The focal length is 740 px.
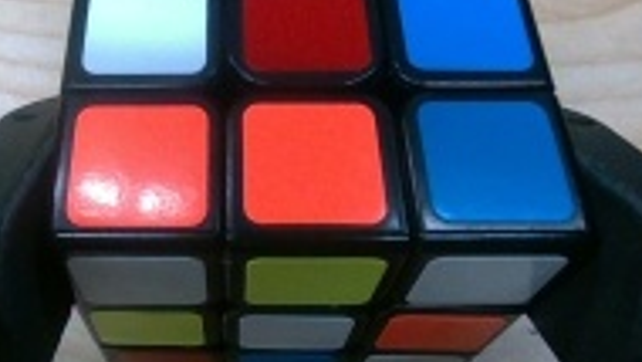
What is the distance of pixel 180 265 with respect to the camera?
0.074 meters

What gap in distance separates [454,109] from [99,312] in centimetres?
4.6

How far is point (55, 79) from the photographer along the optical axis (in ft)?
0.476

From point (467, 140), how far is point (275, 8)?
0.085 ft

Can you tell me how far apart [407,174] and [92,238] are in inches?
1.26

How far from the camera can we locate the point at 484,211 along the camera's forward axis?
75mm

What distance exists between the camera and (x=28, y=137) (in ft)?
0.260

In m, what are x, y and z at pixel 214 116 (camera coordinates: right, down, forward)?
(-0.011, -0.007, 0.076)

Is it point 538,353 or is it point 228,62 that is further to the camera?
point 538,353

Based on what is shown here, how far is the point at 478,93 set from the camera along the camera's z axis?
8.1 cm

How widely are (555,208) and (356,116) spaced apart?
0.84 inches

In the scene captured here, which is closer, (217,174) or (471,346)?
(217,174)

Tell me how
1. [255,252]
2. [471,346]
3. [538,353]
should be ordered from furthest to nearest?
[538,353], [471,346], [255,252]

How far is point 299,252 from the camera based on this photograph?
73mm

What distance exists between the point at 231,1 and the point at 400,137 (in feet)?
0.082

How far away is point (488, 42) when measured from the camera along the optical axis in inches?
3.33

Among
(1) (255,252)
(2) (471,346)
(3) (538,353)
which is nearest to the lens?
(1) (255,252)

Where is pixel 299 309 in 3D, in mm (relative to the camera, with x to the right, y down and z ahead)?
(-3, 15, 86)

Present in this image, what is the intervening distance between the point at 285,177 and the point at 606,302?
34mm

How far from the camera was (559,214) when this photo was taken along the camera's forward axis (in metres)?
0.076

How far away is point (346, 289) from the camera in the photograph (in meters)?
0.081

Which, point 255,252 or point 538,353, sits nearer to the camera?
point 255,252

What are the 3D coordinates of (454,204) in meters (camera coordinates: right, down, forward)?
(0.013, 0.002, 0.075)
